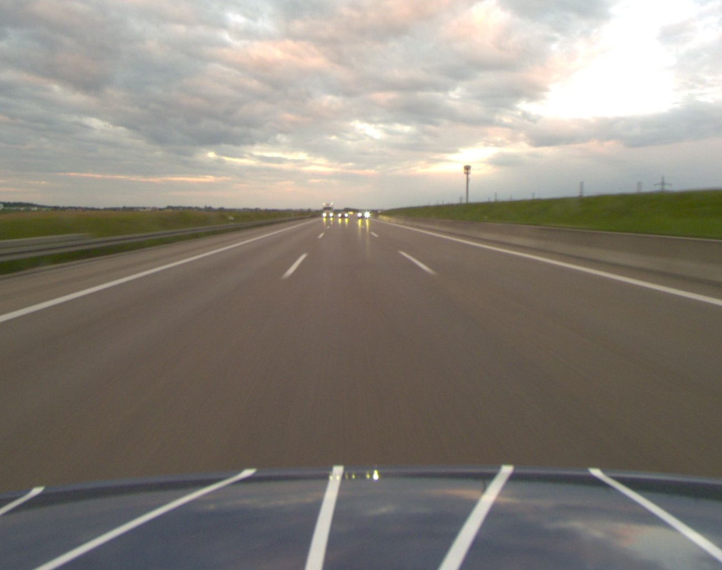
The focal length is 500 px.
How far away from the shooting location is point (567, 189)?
76.2m

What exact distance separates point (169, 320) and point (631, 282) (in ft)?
30.3

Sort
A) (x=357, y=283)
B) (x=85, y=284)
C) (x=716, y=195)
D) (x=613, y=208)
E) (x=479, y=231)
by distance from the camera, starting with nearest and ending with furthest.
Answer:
(x=357, y=283), (x=85, y=284), (x=479, y=231), (x=716, y=195), (x=613, y=208)

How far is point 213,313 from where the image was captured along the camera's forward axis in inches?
334

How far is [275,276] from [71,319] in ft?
18.3

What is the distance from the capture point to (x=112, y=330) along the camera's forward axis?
730cm

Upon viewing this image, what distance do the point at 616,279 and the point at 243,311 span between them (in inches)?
319

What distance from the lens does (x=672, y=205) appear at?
46.9m

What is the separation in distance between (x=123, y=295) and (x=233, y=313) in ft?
11.3

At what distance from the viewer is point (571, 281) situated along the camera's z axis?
11.2m

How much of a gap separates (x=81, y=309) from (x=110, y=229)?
17.2 m

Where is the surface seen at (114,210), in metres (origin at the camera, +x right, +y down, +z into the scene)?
(-13.32, -4.03, 26.02)

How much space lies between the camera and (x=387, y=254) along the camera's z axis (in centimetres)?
1807

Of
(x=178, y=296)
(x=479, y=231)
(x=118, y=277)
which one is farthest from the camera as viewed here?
(x=479, y=231)

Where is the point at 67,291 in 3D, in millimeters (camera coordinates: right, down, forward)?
(-6612, 127, 11049)

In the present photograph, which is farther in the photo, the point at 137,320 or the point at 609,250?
the point at 609,250

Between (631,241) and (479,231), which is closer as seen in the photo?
(631,241)

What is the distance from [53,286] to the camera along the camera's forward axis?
11.8 meters

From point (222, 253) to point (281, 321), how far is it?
45.1 ft

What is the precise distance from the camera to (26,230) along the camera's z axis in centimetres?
1830

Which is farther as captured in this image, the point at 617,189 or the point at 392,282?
the point at 617,189

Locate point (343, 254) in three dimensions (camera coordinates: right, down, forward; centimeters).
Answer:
(-72, -119, 1888)

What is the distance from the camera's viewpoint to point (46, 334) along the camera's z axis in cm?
723
